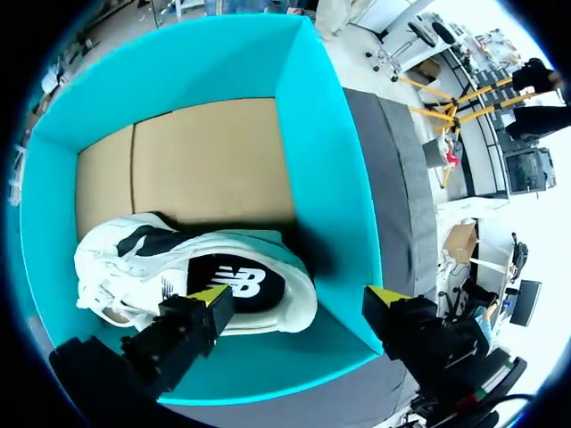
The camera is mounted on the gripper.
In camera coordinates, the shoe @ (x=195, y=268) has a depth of 14.8cm.
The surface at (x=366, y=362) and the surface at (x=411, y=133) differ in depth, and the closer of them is the surface at (x=366, y=362).
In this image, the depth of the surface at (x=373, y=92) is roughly 127.9cm.
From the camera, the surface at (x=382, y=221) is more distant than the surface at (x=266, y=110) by 5.8cm.
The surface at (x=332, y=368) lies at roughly 10.2cm from the camera.
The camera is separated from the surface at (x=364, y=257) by 11.2cm.
